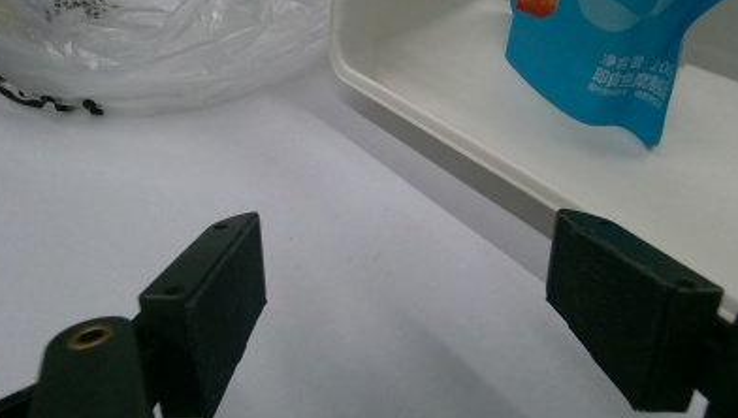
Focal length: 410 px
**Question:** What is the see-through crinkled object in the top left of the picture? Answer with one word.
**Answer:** Bag

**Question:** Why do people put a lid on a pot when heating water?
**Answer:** A lid keeps the heat in, so the water boils faster.

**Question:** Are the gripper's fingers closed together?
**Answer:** No, they're apart.

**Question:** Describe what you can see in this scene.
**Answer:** Two dark gripper fingers reach in from the lower left and right over a plain white surface. A white tray at the upper right holds a blue package with white printed writing. A crumpled clear plastic bag lies at the upper left.

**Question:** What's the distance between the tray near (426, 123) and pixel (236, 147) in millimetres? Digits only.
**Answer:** 88

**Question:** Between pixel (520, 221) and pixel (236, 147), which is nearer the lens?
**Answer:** pixel (520, 221)

